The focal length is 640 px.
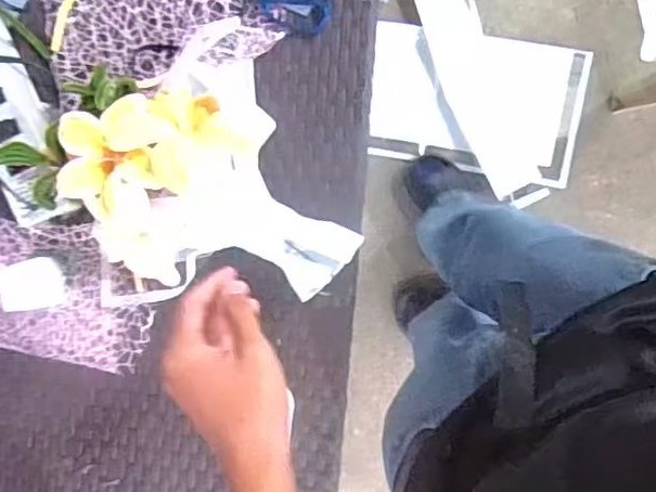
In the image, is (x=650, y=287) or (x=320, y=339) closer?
(x=650, y=287)

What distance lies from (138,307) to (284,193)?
209mm

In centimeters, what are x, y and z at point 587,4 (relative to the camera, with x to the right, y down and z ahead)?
(61.3, -57.1, 150.7)

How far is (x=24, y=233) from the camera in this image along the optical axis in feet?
2.365

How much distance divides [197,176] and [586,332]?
1.161 ft

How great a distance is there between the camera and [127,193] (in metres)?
0.599

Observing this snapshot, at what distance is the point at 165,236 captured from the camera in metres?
0.643

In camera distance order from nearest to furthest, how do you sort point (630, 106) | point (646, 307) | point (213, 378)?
point (213, 378) < point (646, 307) < point (630, 106)

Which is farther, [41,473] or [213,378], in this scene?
[41,473]

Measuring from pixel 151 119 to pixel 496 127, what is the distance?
1.019 metres

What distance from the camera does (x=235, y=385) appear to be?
0.409m

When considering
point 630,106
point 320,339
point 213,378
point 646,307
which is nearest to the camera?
point 213,378

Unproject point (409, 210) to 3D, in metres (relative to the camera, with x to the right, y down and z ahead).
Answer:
(0.183, -0.079, 1.438)

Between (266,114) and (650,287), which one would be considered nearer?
(650,287)

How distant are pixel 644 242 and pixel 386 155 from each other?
0.590m

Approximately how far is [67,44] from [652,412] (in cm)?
70.8

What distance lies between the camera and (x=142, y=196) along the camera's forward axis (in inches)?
23.63

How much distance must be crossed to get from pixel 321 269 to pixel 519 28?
44.27 inches

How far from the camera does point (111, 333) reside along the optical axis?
71.6cm

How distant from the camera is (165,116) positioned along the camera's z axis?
624mm

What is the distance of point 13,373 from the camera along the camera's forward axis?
738 mm

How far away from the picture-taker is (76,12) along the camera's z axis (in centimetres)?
75.5

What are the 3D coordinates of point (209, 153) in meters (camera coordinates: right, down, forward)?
(-0.110, -0.086, 0.599)
